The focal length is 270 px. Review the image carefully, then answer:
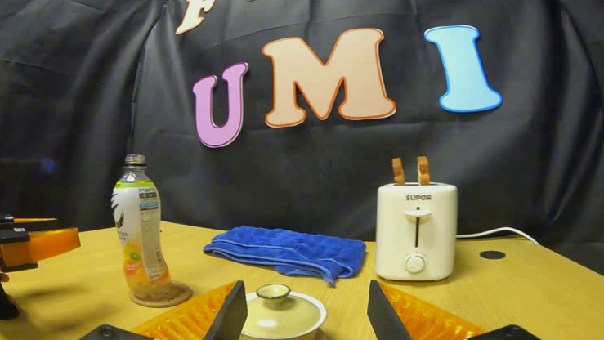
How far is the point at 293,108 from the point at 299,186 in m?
0.271

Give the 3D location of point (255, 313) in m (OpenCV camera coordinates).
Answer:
(-0.040, 0.134, 0.185)

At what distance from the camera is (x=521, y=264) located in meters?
0.340

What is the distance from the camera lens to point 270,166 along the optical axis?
0.829 meters

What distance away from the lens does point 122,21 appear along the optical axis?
902 mm

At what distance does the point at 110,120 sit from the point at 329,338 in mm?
1198

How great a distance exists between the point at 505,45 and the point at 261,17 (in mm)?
863

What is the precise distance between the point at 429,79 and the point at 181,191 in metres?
0.974

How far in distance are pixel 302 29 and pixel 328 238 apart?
73.7 centimetres

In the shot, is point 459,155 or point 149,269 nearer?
point 149,269

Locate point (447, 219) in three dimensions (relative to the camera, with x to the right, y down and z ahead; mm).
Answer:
(221, 86, 350)

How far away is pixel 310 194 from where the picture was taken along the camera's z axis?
79.2 cm

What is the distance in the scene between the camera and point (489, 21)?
1.803ft

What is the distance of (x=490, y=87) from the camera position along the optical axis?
0.567 m

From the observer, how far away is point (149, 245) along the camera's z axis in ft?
0.950

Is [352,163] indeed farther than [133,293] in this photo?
Yes

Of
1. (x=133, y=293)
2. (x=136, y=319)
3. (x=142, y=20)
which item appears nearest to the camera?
(x=136, y=319)

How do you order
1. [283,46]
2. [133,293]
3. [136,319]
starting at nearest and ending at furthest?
[136,319] < [133,293] < [283,46]

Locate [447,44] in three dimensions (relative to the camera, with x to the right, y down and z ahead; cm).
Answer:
(43.1, -42.8, 61.5)

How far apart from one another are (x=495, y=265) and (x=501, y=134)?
1.321 feet

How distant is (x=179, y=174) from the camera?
3.143ft

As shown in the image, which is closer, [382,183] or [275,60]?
[382,183]

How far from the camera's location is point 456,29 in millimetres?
599
